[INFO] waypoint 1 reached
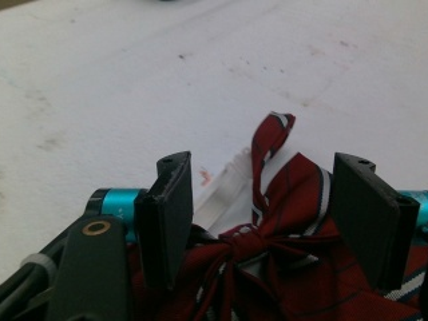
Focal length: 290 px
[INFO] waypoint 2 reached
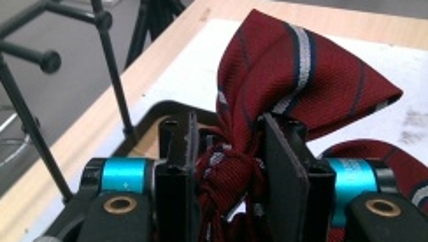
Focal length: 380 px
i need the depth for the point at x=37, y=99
1.539 metres.

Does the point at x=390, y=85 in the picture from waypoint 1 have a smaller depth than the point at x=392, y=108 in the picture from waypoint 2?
Yep.

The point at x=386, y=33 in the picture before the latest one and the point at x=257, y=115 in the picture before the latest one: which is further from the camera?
The point at x=386, y=33 in the picture before the latest one.

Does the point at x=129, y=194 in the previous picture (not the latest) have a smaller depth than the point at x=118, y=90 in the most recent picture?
Yep.

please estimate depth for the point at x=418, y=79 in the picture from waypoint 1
0.213 metres.

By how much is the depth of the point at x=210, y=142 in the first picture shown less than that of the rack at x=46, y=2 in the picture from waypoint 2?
0.051 metres.

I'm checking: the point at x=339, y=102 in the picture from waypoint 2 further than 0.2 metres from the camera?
Nope.

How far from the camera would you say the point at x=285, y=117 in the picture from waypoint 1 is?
0.189 metres.

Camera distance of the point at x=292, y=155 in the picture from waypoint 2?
0.084 metres.

